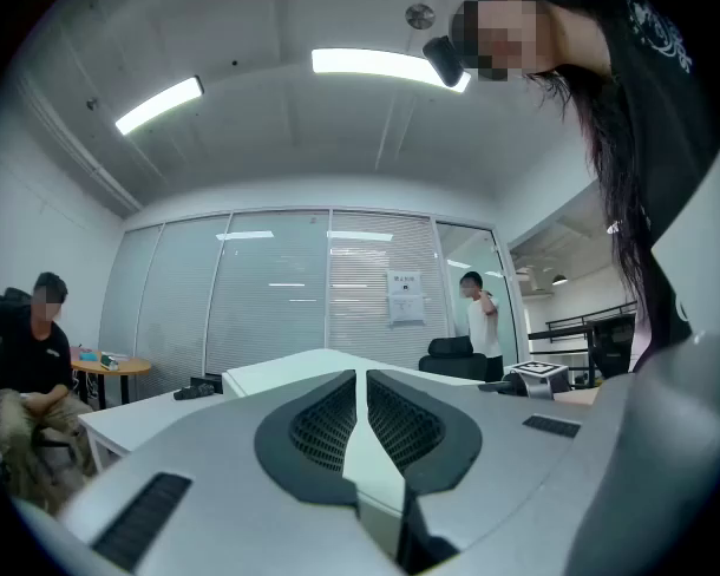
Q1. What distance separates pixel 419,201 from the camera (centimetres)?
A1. It's 177.8 cm away.

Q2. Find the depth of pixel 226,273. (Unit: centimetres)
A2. I'd estimate 136.5 cm.

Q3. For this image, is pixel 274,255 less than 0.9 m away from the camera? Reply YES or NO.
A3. NO

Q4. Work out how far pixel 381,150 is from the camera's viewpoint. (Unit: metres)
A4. Roughly 1.556 m.

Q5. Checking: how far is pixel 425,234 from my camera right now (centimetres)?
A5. Roughly 167.6 cm.

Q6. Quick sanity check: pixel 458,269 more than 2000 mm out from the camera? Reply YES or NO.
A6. NO

